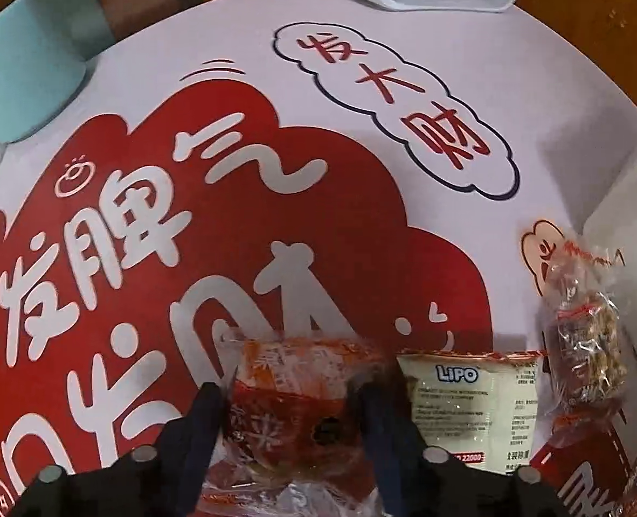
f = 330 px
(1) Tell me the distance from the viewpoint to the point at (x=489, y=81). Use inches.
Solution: ~8.5 inches
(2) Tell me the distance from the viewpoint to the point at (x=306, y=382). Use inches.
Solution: ~3.9 inches
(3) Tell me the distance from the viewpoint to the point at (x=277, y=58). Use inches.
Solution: ~8.4 inches
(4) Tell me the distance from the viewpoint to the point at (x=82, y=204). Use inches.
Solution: ~6.4 inches
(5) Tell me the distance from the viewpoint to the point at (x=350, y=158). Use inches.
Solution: ~6.7 inches
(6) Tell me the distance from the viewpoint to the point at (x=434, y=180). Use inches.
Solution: ~6.6 inches
